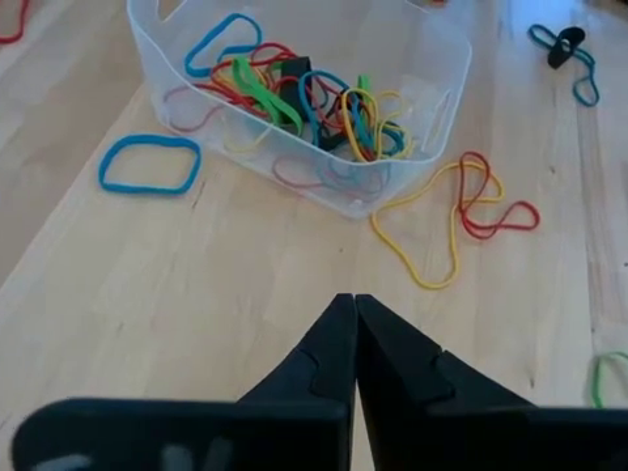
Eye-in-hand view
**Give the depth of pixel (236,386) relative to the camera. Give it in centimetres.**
23.2 centimetres

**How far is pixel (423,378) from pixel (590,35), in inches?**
23.8 inches

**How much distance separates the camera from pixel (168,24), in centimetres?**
30.9 centimetres

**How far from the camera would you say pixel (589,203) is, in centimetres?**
37.8 centimetres

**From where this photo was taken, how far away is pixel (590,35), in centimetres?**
51.1 centimetres

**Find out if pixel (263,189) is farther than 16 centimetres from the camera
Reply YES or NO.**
YES

